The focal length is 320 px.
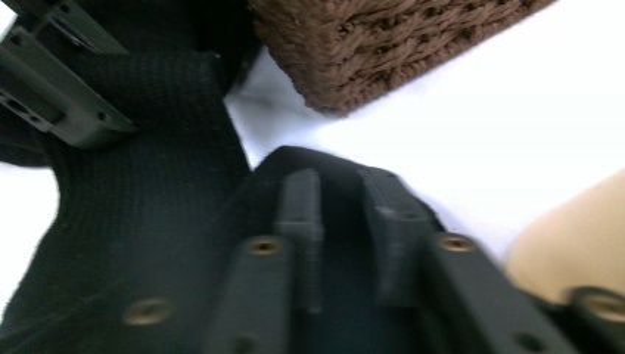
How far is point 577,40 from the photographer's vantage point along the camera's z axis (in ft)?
0.475

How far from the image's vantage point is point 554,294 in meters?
0.084

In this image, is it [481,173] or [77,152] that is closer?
[77,152]

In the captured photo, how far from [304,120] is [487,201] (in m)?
0.076

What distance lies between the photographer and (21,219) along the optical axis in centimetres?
12.0

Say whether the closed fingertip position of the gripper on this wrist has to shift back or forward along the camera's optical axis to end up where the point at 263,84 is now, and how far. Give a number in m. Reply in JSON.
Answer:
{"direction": "forward", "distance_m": 0.030}

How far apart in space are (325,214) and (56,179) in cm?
8.2

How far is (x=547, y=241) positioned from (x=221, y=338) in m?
0.109

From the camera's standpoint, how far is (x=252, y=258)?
62 millimetres

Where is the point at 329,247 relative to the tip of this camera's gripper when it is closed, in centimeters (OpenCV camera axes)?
(-0.4, 1.3, -2.6)

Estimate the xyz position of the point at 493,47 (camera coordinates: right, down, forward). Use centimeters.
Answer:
(8.3, -5.9, 14.5)

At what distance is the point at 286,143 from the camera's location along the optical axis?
129 mm

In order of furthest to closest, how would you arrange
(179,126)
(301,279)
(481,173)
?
(481,173) > (179,126) > (301,279)

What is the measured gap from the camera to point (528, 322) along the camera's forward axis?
0.047m

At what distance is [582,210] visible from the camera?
0.110 metres

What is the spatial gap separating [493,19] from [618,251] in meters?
0.100

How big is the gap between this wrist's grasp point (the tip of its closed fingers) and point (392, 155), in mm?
29

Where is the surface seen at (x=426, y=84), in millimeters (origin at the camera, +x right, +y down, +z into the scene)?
(49, -39, 138)

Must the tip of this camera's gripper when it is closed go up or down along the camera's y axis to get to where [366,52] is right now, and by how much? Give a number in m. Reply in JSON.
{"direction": "up", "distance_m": 0.049}

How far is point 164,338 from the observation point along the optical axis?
0.051 meters

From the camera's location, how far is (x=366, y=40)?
104 mm

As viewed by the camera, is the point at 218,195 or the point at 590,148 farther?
the point at 590,148

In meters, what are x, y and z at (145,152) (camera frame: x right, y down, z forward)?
(-0.050, -0.007, 0.096)

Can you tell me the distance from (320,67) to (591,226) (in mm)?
105

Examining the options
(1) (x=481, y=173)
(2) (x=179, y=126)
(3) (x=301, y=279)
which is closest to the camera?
(3) (x=301, y=279)
